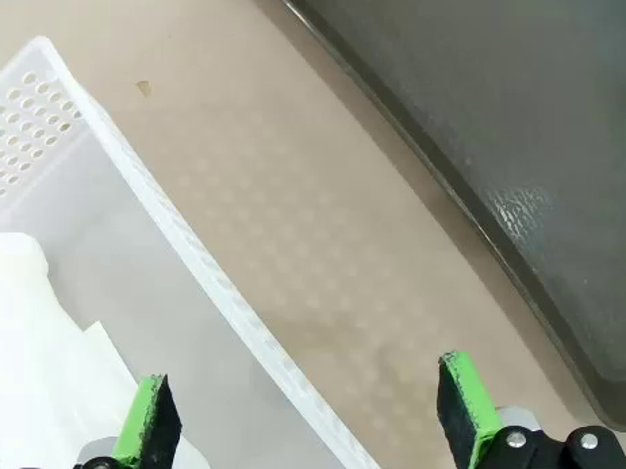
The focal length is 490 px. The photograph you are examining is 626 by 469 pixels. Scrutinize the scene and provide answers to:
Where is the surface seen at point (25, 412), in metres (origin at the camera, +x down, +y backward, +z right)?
(0.080, -0.182, -0.127)

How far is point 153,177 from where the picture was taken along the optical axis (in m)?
0.26

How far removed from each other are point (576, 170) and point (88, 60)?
0.993 feet

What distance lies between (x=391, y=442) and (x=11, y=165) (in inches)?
10.31

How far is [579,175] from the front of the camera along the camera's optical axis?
240 mm

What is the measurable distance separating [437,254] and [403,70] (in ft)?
0.33

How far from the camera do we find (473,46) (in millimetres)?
254

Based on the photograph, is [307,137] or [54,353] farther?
[307,137]

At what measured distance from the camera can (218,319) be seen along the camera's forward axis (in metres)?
0.25

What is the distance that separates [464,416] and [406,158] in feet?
0.54

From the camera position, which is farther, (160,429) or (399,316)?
(399,316)

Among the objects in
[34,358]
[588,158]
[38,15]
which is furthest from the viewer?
[38,15]

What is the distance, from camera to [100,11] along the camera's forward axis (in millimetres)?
287

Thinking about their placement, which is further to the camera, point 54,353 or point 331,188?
point 331,188

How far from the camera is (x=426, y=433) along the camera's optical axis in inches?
9.20

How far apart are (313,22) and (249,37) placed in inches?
1.57

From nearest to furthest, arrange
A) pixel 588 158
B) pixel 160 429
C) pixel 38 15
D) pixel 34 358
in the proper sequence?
1. pixel 160 429
2. pixel 34 358
3. pixel 588 158
4. pixel 38 15

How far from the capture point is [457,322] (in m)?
0.24

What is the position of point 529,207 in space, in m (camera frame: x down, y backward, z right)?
(-0.014, -0.240, 0.114)

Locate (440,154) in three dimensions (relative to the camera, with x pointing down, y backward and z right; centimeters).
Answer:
(-4.1, -24.6, 6.6)

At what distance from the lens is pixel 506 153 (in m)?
0.24

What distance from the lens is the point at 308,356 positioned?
24.4 cm

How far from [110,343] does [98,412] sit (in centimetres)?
5.1
